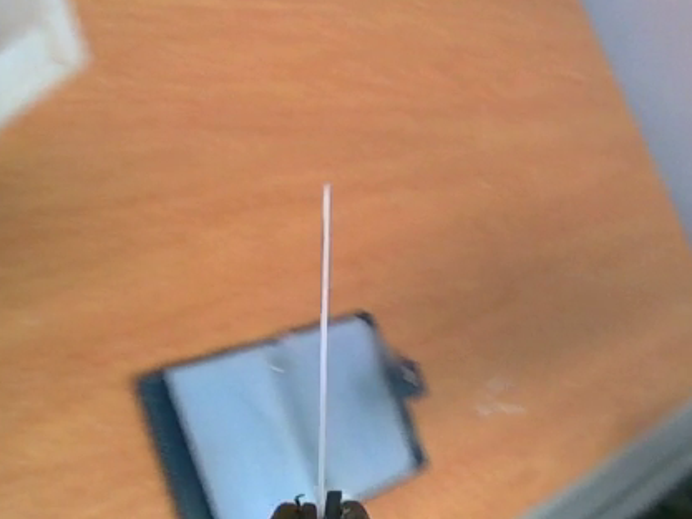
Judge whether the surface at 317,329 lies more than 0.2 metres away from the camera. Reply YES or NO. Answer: YES
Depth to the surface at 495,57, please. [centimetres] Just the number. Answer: 61
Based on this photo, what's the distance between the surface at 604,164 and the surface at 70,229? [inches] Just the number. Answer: 20
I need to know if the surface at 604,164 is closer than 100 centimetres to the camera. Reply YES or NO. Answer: YES
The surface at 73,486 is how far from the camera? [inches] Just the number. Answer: 11
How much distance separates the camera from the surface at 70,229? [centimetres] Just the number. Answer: 32
